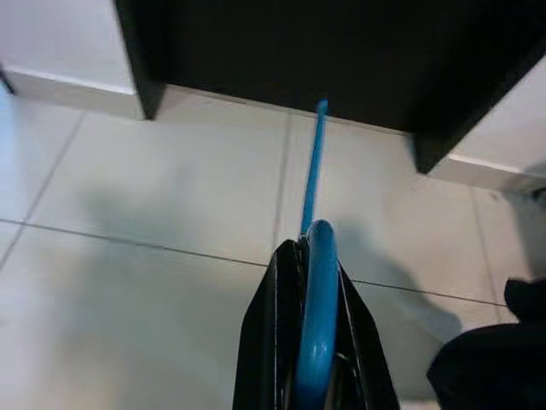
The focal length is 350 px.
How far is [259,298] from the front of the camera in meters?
0.082

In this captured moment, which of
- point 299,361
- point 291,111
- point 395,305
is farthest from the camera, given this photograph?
point 291,111

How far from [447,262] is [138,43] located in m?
0.944

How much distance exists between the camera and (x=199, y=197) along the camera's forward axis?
0.884 meters

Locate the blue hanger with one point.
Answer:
(316, 281)

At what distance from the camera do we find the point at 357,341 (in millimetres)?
72

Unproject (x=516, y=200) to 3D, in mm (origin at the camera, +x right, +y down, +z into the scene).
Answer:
(751, -12, 1079)

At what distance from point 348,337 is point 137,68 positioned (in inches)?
36.14

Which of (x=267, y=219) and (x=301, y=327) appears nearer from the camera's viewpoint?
(x=301, y=327)

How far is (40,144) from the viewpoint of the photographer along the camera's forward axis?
0.882m

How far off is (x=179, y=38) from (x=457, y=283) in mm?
957

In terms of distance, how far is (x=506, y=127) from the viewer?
865 millimetres

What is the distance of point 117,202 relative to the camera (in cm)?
84.7

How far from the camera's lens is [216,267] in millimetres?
811

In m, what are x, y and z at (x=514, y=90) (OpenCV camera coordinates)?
(0.538, -0.256, 0.782)

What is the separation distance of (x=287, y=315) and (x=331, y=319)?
1.0 cm

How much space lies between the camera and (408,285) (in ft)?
2.849
